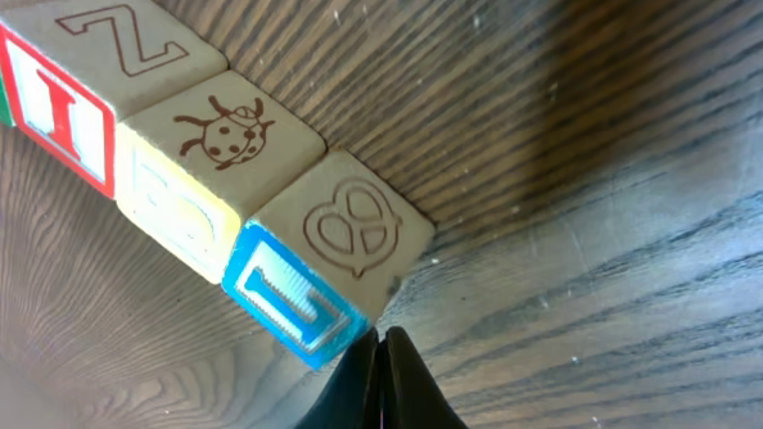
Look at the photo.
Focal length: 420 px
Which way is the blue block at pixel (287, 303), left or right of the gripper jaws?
Left

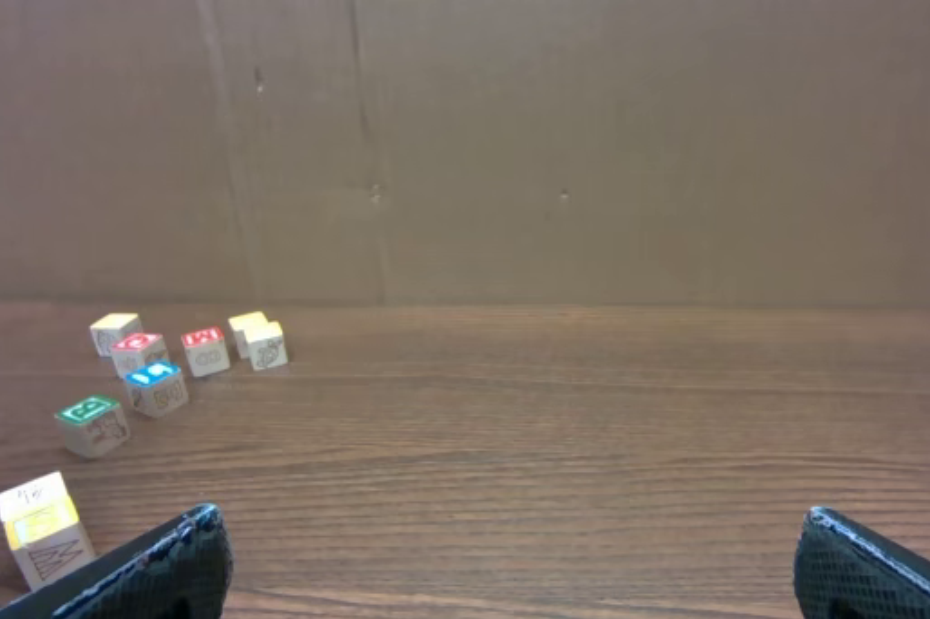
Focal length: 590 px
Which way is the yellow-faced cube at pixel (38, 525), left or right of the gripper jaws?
Left

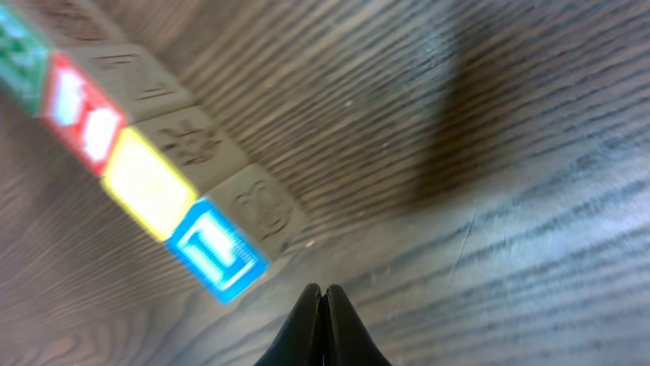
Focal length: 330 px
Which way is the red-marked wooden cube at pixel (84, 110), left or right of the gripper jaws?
Left

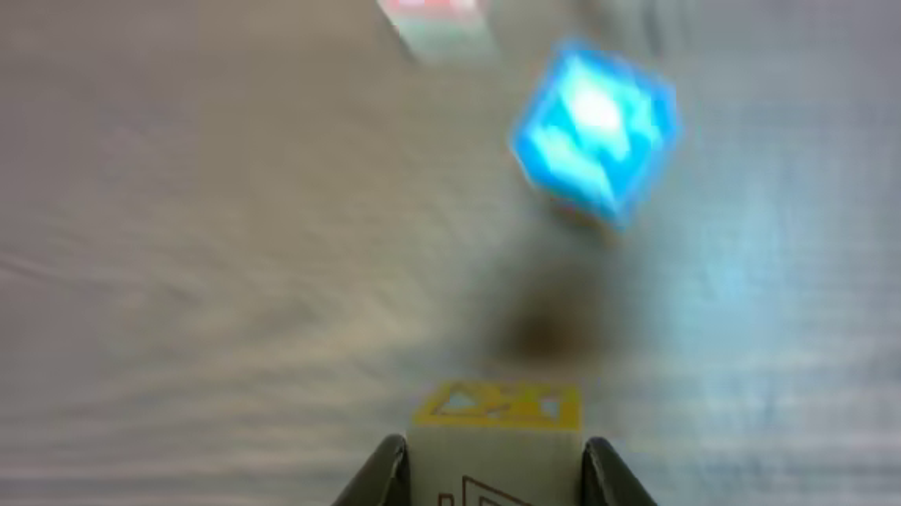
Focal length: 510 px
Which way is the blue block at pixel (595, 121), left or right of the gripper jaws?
Right

